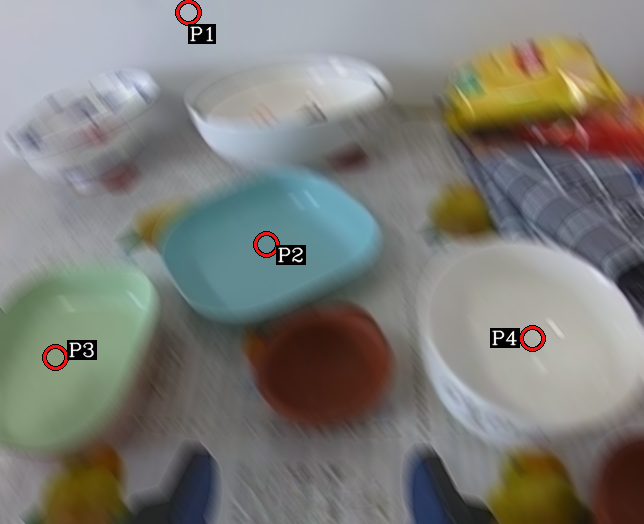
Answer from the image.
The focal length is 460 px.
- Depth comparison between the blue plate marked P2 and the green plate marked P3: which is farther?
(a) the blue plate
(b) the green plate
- (a) the blue plate
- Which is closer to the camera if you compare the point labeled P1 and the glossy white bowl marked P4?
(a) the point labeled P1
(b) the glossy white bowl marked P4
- (b) the glossy white bowl marked P4
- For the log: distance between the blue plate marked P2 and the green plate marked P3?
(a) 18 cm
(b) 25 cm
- (a) 18 cm
